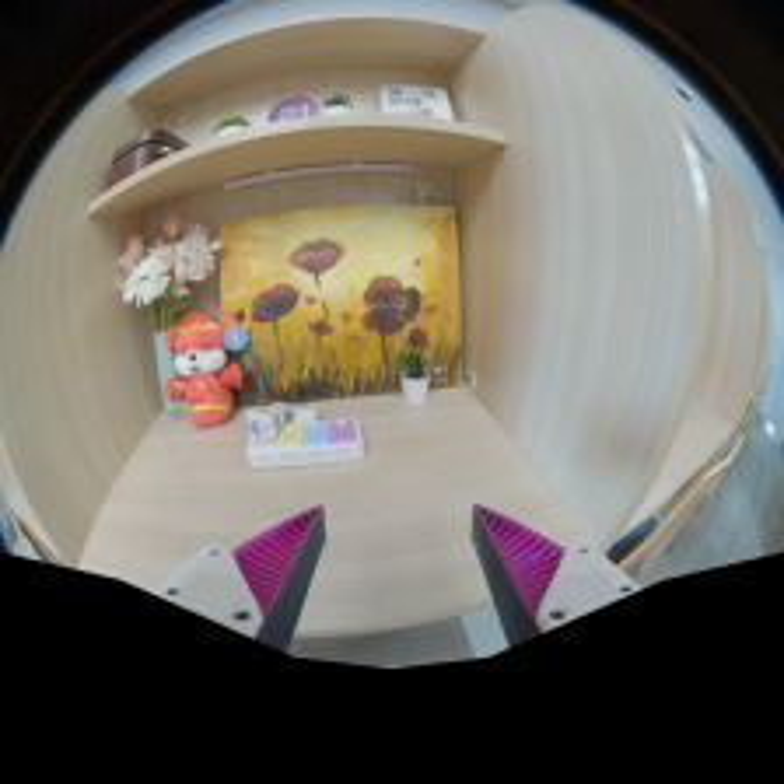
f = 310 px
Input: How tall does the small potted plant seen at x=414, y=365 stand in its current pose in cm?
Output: 12.7
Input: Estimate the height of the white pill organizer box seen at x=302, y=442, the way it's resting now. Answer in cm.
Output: 4.0
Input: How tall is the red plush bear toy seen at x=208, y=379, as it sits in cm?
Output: 20.3
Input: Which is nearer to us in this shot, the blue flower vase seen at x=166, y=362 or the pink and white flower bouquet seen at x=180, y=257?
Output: pink and white flower bouquet
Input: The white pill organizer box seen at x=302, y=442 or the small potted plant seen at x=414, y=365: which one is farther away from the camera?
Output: small potted plant
